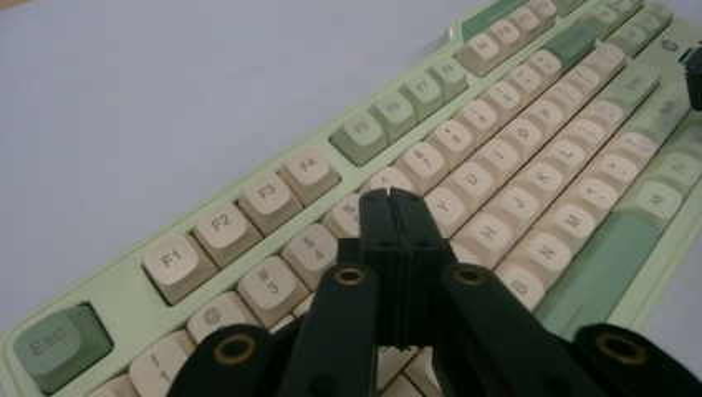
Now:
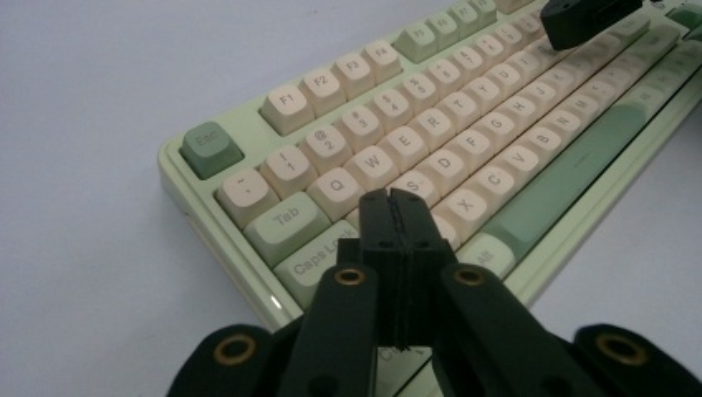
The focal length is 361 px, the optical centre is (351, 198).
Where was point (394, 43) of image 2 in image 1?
[333, 137]
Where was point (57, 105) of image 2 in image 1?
out of view
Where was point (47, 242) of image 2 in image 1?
out of view
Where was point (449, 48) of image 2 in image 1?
[403, 138]
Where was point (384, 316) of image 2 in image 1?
on the gripper
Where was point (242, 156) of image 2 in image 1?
[111, 345]
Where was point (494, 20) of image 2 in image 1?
[463, 88]
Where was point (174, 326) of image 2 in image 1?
out of view
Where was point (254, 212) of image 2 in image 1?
out of view
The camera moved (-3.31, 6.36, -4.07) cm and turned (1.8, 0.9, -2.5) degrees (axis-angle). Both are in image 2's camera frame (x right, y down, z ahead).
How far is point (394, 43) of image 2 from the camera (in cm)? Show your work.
In image 1: (333, 137)
Lens distortion: small
Without the rotation = (333, 137) rotated by (-1.8, -0.9, 2.5) degrees = (330, 148)
Parallax in y = 148 - 43 = 105 px
Pixels from centre = 148 - 198 = -50 px
Depth = (focal length × move down - pixels from centre × move ahead) / parallax = (361 × 6.36 - (-50) × (-4.07)) / 105 = (2295.96 - 203.5) / 105 = 2092.46 / 105 = 19.9 cm
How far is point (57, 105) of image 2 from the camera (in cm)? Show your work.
In image 1: out of view, so can't triangulate
Depth by eye ≈ 20.1 cm
